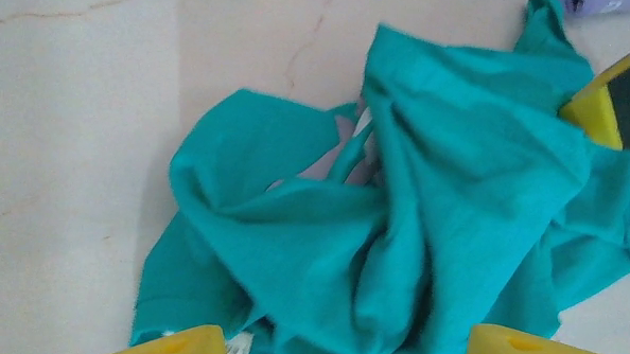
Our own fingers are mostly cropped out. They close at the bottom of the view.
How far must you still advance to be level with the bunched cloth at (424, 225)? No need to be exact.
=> 86 mm.
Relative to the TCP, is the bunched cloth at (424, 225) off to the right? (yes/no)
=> Yes.
